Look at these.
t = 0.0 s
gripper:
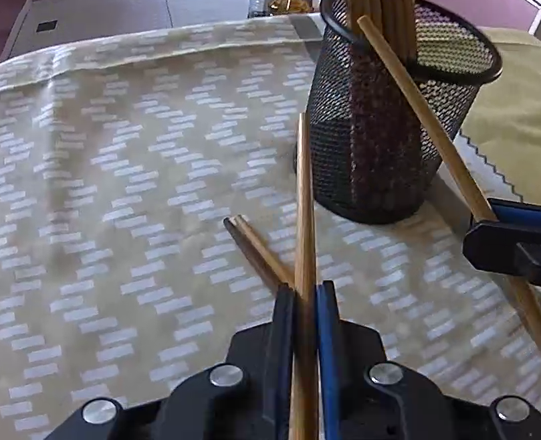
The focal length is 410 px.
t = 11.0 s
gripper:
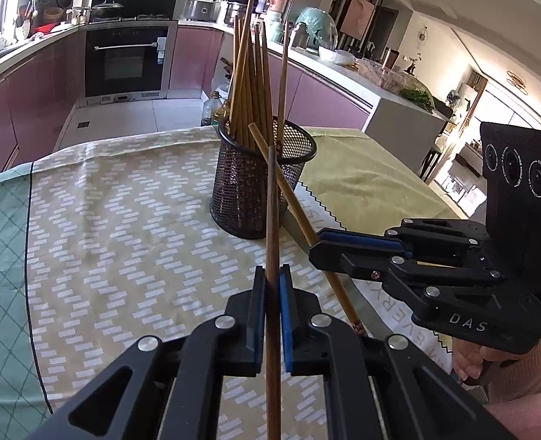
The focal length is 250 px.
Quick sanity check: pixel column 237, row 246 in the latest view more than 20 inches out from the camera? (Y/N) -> N.
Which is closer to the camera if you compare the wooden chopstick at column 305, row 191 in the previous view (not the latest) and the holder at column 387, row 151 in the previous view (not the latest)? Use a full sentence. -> Measured from the camera, the closer of the wooden chopstick at column 305, row 191 in the previous view (not the latest) and the holder at column 387, row 151 in the previous view (not the latest) is the wooden chopstick.
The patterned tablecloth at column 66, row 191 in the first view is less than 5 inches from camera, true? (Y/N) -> N.
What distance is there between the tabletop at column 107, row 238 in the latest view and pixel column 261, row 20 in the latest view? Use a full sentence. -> The tabletop at column 107, row 238 in the latest view and pixel column 261, row 20 in the latest view are 74.0 inches apart.
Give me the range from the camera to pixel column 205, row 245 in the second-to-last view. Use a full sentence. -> Pixel column 205, row 245 in the second-to-last view has a depth from the camera of 7.6 inches.
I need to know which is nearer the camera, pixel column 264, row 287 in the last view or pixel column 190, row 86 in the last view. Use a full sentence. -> Comparing pixel column 264, row 287 in the last view and pixel column 190, row 86 in the last view, the smaller distance from the camera belongs to pixel column 264, row 287 in the last view.
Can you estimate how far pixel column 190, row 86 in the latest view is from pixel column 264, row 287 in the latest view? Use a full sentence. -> Taking depth into account, pixel column 264, row 287 in the latest view and pixel column 190, row 86 in the latest view are 98.7 inches apart.
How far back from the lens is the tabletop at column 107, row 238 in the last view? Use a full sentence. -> The camera sees the tabletop at column 107, row 238 in the last view at a depth of 7.8 inches.
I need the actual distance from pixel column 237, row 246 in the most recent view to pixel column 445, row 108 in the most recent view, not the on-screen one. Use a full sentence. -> The 3D distance between pixel column 237, row 246 in the most recent view and pixel column 445, row 108 in the most recent view comes to 119.0 inches.
